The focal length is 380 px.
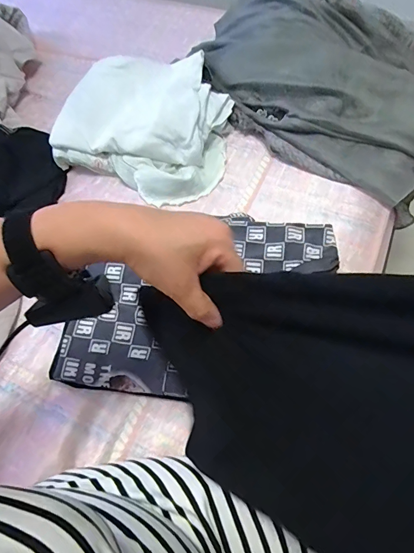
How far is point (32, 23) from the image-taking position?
0.867m

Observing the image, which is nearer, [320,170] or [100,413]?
[100,413]

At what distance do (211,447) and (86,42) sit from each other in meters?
0.953

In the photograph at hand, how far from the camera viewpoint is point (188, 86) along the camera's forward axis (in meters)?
0.690

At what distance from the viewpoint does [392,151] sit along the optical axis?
688mm

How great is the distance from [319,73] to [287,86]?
0.058 metres

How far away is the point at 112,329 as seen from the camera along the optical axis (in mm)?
527

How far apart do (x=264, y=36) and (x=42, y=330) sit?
0.632m

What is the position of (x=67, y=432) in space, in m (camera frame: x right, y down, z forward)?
(-0.185, 0.207, 0.508)

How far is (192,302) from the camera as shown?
31.0 centimetres

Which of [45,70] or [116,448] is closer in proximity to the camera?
[116,448]

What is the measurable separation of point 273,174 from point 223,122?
133mm

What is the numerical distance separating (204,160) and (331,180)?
0.227 metres

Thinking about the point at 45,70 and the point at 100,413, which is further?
the point at 45,70

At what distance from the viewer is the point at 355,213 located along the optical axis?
2.096 ft

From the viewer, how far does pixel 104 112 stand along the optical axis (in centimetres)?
68.2

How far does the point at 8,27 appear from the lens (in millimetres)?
796

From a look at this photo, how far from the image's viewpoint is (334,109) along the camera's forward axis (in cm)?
68.1

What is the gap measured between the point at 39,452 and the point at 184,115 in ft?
1.831

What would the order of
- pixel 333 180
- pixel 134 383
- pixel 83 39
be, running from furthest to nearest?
pixel 83 39 > pixel 333 180 > pixel 134 383

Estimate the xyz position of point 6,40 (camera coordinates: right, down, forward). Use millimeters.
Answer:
(-402, -472, 768)

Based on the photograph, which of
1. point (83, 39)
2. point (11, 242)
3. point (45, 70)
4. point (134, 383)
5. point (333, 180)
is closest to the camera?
point (11, 242)

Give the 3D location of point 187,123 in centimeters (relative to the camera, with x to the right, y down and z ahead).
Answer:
(-3.3, -26.0, 65.3)
